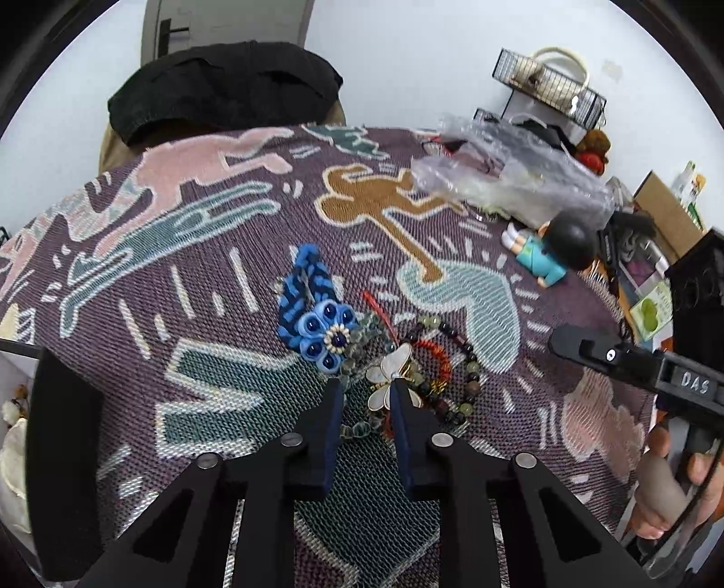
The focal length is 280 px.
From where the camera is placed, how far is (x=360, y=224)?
0.238 m

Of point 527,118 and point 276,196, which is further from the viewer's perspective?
point 527,118

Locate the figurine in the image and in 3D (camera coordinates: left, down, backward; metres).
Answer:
[552,253], at (-0.188, -0.061, -0.228)

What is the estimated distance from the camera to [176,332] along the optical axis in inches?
5.66

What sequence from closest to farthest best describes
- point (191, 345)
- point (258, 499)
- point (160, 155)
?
point (258, 499) < point (191, 345) < point (160, 155)

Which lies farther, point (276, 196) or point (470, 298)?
point (276, 196)

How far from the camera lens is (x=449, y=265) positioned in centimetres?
23.1

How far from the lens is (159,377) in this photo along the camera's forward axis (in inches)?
4.96

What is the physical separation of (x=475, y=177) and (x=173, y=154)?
0.363m

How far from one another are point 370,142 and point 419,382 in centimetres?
36.1

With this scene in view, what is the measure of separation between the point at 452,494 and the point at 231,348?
5.43 inches

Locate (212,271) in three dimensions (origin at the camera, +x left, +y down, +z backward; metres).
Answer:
(0.109, -0.031, -0.177)

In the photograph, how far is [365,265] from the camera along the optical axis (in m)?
0.210

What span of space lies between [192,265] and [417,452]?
0.191 meters

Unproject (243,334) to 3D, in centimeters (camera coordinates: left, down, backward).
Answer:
(7.2, 1.2, -15.5)

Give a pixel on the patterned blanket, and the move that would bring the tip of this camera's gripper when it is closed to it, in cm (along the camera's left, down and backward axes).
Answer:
(204, 253), offset (12.2, -8.1, -5.4)

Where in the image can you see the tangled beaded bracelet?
(457, 362)

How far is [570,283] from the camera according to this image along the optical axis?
0.892ft

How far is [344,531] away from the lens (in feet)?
0.343

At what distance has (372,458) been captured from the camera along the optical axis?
13.0cm
